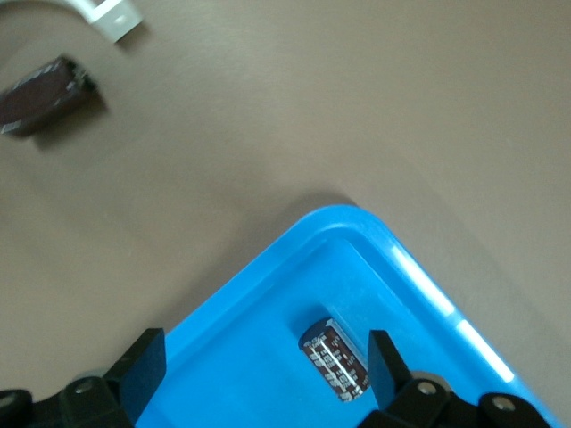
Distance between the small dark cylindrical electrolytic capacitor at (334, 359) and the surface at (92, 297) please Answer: Approximately 18.2 cm.
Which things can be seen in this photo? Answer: There is a blue tray, two dark cylindrical parts, part of a white object and black gripper fingers.
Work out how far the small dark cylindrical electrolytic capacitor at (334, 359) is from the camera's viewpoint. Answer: Approximately 22.3 cm.
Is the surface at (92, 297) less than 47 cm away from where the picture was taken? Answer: Yes.
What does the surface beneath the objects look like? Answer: It is a plain, smooth, beige-grey surface.
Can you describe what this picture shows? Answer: A black gripper is positioned over a blue tray holding a dark cylindrical part with pale markings, while another dark cylinder and part of a white object lie on the plain surface beyond.
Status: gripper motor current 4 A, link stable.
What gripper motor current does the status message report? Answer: The reported gripper motor current is 4 A.
